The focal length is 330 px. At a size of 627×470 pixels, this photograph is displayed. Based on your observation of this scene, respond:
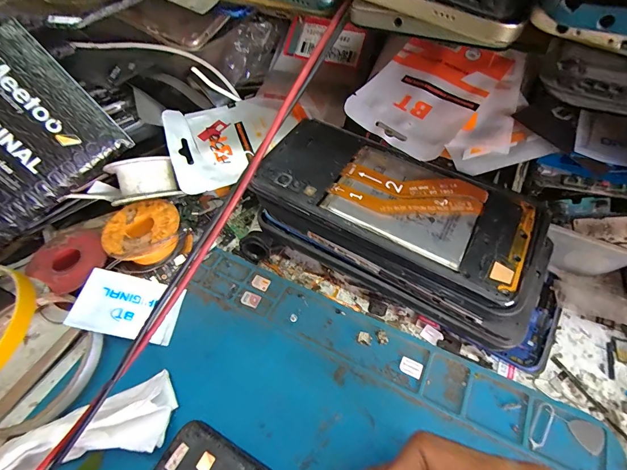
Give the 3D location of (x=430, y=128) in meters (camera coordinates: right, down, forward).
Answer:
(0.077, -0.071, 0.220)

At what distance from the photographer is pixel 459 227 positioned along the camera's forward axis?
17.9cm

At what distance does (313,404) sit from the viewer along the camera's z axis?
0.631 ft

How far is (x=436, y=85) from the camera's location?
9.19 inches

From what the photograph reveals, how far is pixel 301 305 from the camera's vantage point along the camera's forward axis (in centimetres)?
22.6

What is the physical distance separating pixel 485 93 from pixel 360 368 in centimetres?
19.7

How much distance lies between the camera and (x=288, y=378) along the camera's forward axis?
201 mm

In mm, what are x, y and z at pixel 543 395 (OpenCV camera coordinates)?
(129, 90, 187)

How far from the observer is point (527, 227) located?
0.179 meters

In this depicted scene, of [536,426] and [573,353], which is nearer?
[536,426]

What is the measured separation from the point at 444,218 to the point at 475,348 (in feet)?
0.285

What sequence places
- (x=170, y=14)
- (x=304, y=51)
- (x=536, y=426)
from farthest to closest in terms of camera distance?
(x=304, y=51) > (x=170, y=14) > (x=536, y=426)

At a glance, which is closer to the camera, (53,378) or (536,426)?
(536,426)

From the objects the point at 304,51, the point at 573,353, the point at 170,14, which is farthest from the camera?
the point at 304,51

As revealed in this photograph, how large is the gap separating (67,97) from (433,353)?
28.8 centimetres

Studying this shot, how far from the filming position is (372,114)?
0.753ft

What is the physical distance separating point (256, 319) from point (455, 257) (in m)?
0.132

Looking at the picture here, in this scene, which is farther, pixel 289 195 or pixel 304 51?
pixel 304 51

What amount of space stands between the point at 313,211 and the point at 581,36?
0.127 m

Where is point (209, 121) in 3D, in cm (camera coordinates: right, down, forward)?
(-8.4, -9.2, 26.9)

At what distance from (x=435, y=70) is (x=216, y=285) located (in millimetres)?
219

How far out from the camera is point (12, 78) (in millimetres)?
211

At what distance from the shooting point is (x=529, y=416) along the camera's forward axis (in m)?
0.181
